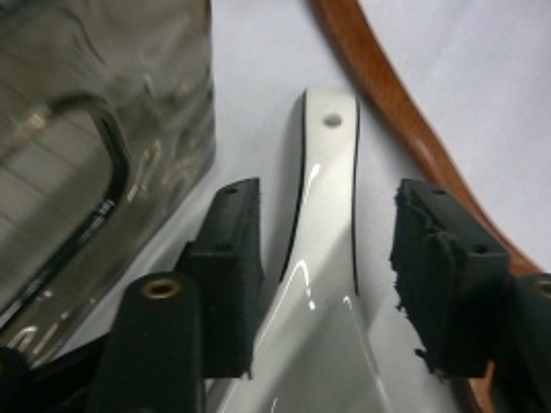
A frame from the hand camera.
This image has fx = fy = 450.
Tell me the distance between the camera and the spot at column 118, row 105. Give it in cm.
7.1 cm.
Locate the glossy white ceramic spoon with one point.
column 327, row 185
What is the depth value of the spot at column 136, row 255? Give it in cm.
11.1 cm.
